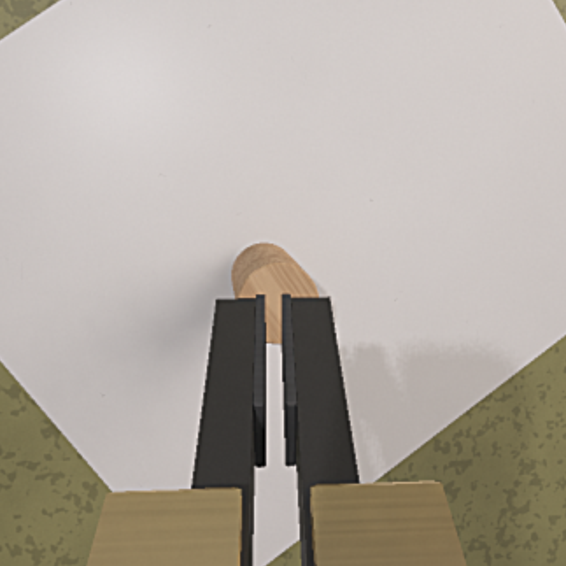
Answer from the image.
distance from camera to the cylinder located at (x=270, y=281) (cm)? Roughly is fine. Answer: 24 cm
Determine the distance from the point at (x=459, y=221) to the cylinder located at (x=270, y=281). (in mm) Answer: 141 mm
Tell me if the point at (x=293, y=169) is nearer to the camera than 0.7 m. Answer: Yep
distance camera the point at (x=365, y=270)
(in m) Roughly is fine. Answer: 0.32 m
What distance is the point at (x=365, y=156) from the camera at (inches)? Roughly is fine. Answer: 12 in
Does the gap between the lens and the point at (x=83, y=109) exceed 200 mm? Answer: Yep
